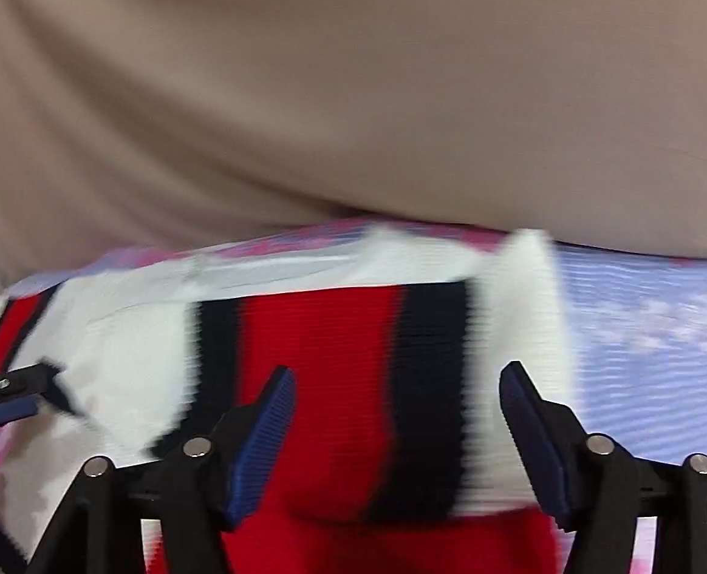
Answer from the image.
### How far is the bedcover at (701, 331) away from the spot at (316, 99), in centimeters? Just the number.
29.6

